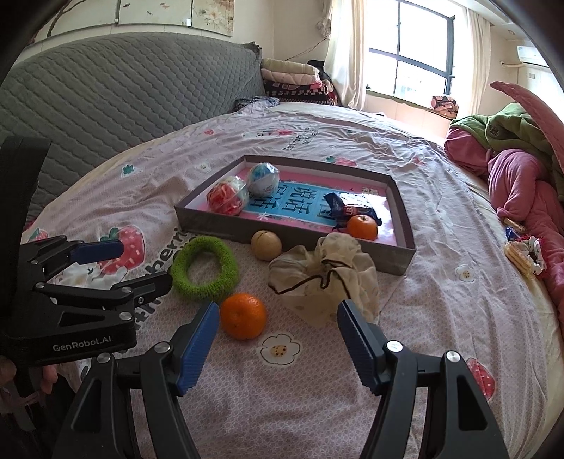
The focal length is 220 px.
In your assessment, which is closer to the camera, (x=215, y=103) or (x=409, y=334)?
(x=409, y=334)

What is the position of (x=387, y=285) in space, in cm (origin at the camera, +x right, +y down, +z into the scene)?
(11.3, 4.0, 20.5)

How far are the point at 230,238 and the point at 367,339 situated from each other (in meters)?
0.211

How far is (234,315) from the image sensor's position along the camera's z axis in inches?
6.42

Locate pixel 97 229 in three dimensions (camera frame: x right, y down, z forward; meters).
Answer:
(-0.290, -0.028, 0.253)

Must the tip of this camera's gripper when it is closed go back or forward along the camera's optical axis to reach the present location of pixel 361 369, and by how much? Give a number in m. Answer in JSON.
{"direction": "back", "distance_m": 0.054}

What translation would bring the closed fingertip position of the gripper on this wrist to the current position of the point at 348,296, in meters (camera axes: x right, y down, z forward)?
(0.049, -0.001, 0.021)

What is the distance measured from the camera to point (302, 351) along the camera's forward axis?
163mm

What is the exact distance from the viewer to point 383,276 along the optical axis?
0.713 ft

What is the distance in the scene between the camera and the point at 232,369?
0.149 metres

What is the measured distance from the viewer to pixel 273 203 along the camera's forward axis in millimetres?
320

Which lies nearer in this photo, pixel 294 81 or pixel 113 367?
pixel 113 367

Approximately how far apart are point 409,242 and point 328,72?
266.0 cm

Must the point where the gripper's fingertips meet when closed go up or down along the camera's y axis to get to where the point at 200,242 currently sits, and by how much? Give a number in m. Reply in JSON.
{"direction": "up", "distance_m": 0.041}

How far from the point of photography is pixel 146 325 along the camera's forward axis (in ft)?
0.551

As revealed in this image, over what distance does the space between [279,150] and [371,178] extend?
0.838ft

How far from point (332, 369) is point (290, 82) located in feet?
6.662

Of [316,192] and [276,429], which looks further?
[316,192]

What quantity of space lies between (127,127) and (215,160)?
51.9 cm

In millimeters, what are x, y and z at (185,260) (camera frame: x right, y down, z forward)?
(-99, 14, 213)

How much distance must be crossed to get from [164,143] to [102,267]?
51.6 centimetres

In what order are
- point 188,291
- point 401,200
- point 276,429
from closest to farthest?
point 276,429
point 188,291
point 401,200

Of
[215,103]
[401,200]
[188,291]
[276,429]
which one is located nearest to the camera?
[276,429]

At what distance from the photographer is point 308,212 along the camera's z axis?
300 millimetres

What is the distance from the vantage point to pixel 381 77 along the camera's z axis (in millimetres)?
2215

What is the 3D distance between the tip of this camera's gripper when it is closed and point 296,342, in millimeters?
60

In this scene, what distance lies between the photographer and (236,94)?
3.852ft
